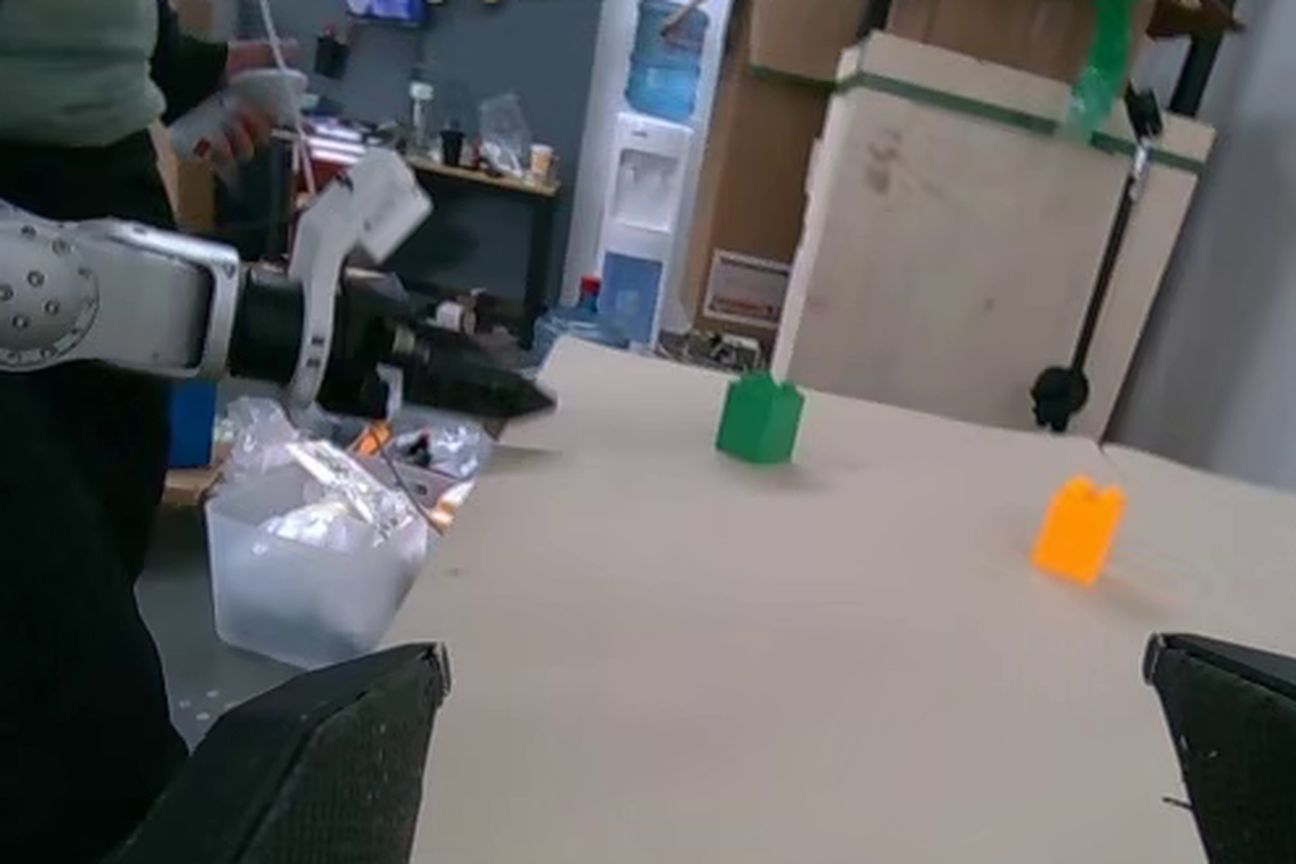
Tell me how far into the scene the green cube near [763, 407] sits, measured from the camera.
Around 54.5 cm.

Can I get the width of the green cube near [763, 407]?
It measures about 4.0 cm.

